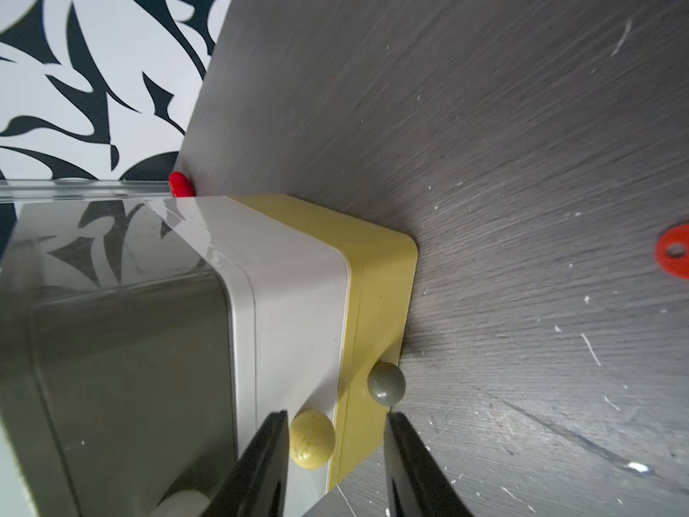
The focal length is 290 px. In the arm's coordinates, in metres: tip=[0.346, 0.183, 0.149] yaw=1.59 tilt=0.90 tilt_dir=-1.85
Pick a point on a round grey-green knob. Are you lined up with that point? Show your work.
Round grey-green knob: at (386, 379)
Spot straight below the gripper: (514, 315)
Gap right in the picture ~ -0.061 m
Gap up in the picture ~ -0.054 m
Picture right, in the arm's axes = (cos(yaw), sin(yaw)) = (cos(1.59), sin(1.59)) = (-0.019, 1.000)
Picture up, in the arm's axes = (-sin(yaw), cos(yaw)) = (-1.000, -0.019)
Move = gap right * picture right + gap up * picture up = -0.061 * (-0.019, 1.000) + (-0.054) * (-1.000, -0.019) = (0.055, -0.060) m
New position = tip + move = (0.346, 0.183) + (0.055, -0.060) = (0.401, 0.123) m
Length of the move = sqrt(0.055**2 + (-0.060)**2) = 0.081 m
Lined up (within 0.02 m)? 0.081 >= 0.02, so no
